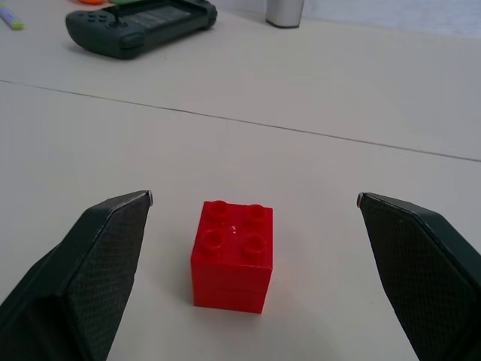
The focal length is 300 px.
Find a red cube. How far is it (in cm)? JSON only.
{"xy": [232, 256], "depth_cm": 11.3}
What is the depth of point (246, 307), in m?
0.127
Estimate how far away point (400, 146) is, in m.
0.241
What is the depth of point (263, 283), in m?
0.115
